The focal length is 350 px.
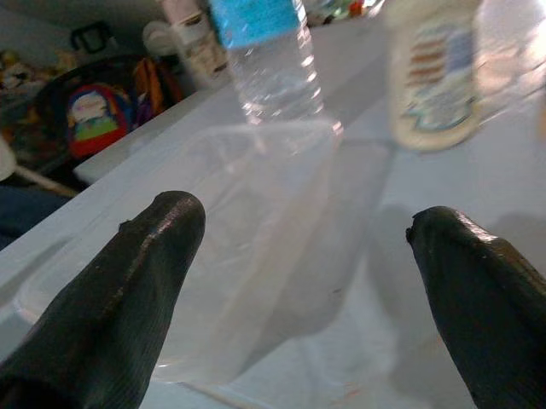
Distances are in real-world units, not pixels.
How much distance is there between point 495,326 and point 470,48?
0.160 metres

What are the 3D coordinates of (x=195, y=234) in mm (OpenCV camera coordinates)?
(-21, 9, 94)

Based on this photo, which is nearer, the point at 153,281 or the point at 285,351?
the point at 153,281

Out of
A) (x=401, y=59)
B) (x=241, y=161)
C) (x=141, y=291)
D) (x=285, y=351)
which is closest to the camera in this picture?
(x=141, y=291)

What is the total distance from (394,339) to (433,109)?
13.3cm

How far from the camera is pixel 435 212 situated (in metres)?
0.091

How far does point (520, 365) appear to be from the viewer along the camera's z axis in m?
0.061

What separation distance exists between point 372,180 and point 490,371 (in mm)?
158

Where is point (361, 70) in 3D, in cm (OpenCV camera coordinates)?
(9.8, -14.4, 38.2)

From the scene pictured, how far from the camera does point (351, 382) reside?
130 mm

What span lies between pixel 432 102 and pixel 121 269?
0.191m

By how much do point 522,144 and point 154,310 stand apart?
21.9cm

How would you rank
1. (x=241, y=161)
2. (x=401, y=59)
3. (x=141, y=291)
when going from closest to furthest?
(x=141, y=291) → (x=401, y=59) → (x=241, y=161)

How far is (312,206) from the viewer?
0.217 metres

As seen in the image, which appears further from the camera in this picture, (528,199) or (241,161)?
(241,161)

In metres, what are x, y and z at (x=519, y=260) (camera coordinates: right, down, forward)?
(0.049, 0.012, 0.068)

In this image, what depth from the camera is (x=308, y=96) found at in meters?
0.251

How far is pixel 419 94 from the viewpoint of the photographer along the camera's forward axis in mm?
198

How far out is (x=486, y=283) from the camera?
6.8 centimetres

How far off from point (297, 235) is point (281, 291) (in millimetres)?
38

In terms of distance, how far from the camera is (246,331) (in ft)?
0.532

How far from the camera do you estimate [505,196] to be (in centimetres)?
17.2

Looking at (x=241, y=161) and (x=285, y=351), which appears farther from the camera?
(x=241, y=161)
